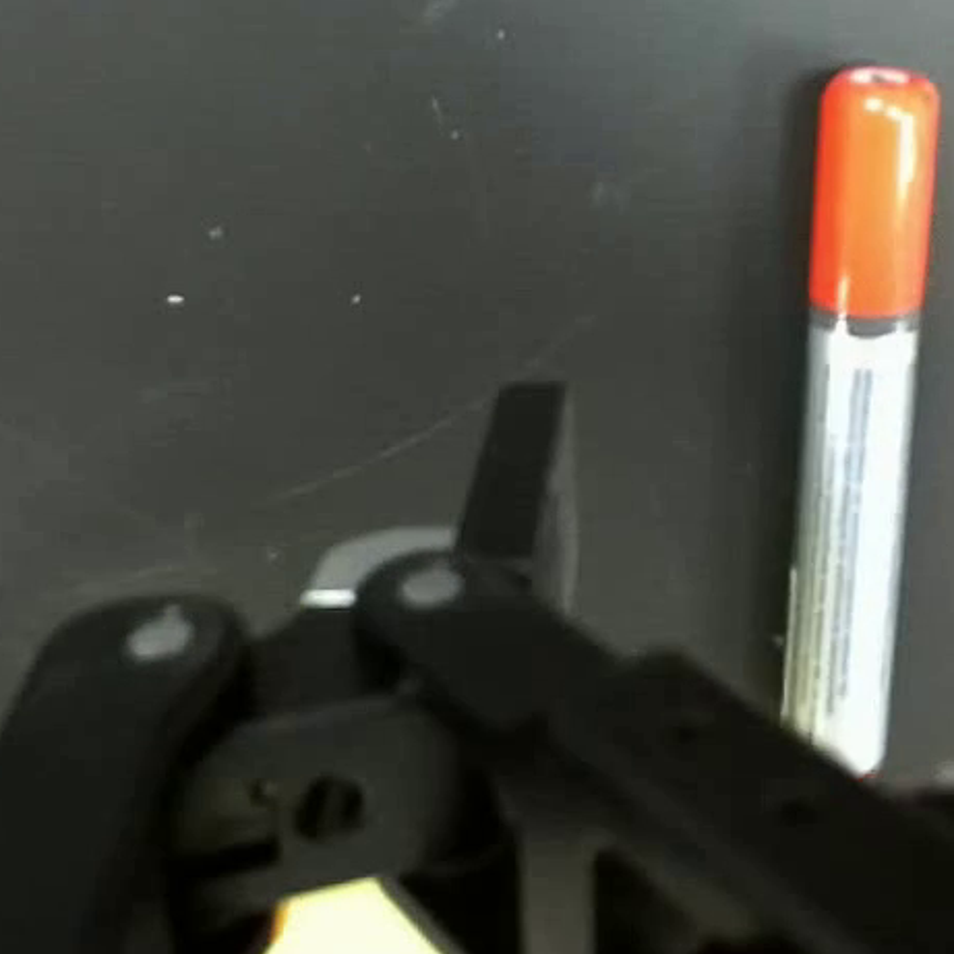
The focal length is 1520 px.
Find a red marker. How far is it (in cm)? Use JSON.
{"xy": [876, 123], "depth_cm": 23.3}
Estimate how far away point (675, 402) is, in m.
0.257
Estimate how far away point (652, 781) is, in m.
0.087
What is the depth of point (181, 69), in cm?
23.1
